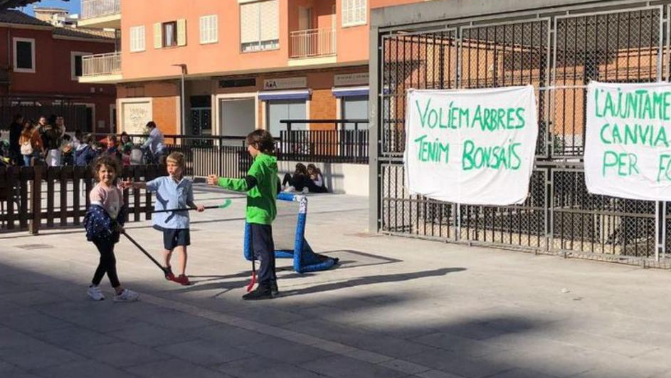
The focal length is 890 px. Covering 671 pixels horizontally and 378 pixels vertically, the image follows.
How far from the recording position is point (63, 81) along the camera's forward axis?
5089 cm

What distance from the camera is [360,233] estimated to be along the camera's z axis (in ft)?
46.4

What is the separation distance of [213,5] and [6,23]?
16222 mm

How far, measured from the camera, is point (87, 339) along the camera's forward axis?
23.3 feet

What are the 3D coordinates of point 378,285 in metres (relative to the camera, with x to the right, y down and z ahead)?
(0.47, 1.03, 9.58)

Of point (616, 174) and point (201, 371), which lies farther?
point (616, 174)

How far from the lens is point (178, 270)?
1042cm

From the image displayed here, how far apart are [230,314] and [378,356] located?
1953 mm

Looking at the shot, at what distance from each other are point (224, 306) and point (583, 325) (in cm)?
328

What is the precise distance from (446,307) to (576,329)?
1.32 metres

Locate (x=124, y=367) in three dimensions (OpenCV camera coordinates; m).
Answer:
(-1.48, 1.25, 6.26)

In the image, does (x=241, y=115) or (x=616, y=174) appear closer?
(x=616, y=174)

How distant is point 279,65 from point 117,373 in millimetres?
29565

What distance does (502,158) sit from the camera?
12067mm

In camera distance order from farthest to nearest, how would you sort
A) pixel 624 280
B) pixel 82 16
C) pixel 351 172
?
pixel 82 16, pixel 351 172, pixel 624 280

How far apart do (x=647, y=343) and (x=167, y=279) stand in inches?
197

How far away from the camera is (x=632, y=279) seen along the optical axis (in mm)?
9921

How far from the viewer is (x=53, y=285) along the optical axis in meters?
9.46

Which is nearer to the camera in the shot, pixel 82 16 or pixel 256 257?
pixel 256 257

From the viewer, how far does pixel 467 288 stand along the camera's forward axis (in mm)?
9394

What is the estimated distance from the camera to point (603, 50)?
17.8 metres

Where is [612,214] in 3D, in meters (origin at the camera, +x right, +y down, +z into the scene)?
(3.33, 0.31, 10.76)

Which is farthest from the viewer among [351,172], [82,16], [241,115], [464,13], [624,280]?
[82,16]
